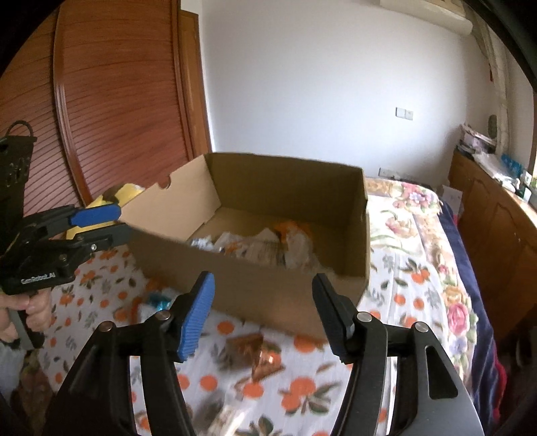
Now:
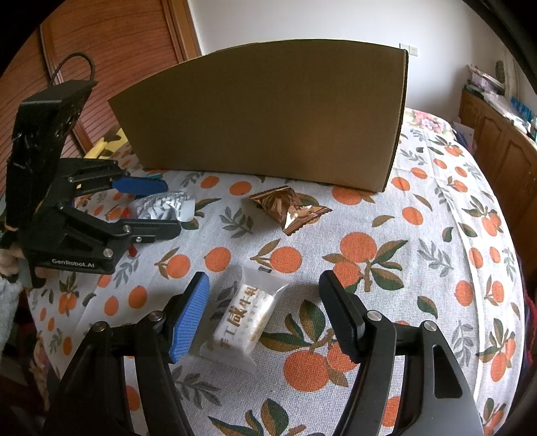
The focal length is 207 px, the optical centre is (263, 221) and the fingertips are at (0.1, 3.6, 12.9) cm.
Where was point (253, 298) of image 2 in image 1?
[230, 415]
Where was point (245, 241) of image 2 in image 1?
[227, 374]
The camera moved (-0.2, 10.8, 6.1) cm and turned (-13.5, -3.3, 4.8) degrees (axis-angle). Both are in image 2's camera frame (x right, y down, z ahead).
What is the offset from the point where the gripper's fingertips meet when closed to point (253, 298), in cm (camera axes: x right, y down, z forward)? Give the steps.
In image 1: (230, 415)
Lens distortion: too large to triangulate
Depth by eye ~ 10.8 cm
Right of the camera ~ -0.5 cm
Down from the camera ~ 4.2 cm
From the fingertips = (right, down, depth) - fingertips = (-0.5, 4.2, 10.8) - (0.1, 3.6, 12.9) = (-0.6, 0.6, -2.1) cm
Is that point where the fingertips would close? yes
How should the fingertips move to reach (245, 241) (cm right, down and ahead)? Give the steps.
In image 1: (227, 374)
Lens distortion: too large to triangulate
Depth by eye ~ 15.2 cm
Right of the camera = (x - centre x) * depth / focal length = (245 - 263) * 15.2 / 207 = -1.3 cm
Down from the camera = (y - centre y) * depth / focal length = (241 - 221) * 15.2 / 207 = 1.5 cm
From the fingertips = (right, down, depth) - fingertips = (-1.3, 1.5, 15.2) - (0.1, 3.6, 12.9) = (-1.4, -2.1, 2.3) cm
Is that point where the fingertips would close? no
